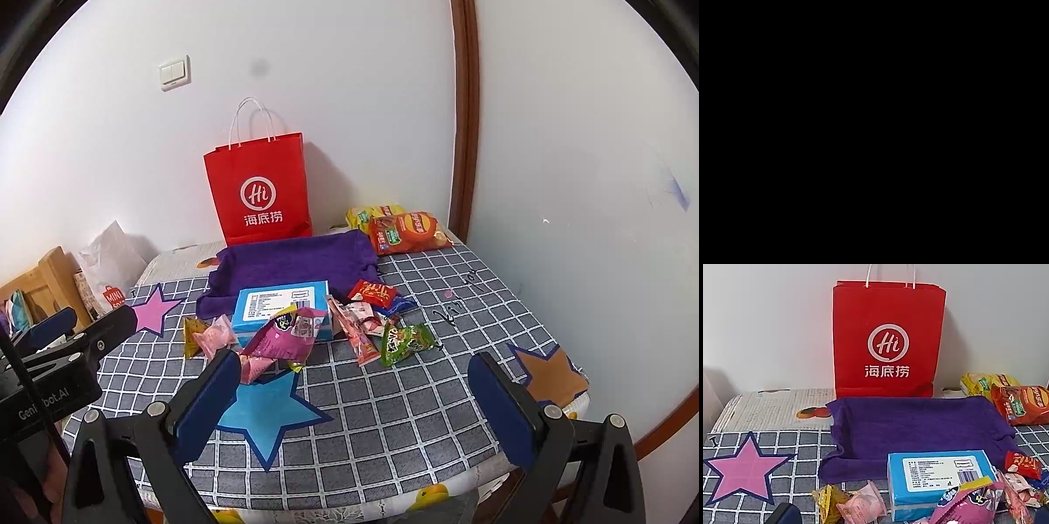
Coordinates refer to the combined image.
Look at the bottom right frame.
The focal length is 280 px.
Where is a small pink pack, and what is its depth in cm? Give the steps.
Position in the image: (862, 508)
Edge pixels: (852, 494), (872, 521)
Apparent span = sqrt((872 - 852)^2 + (521 - 494)^2) = 34 px
True span: about 4.6 cm
Depth = focal length * true span / apparent span = 280 * 4.6 / 34 = 37.9 cm
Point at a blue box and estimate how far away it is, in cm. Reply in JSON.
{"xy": [939, 480], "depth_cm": 38.3}
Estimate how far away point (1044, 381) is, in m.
0.872
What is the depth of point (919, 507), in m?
0.372
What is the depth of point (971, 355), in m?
0.752
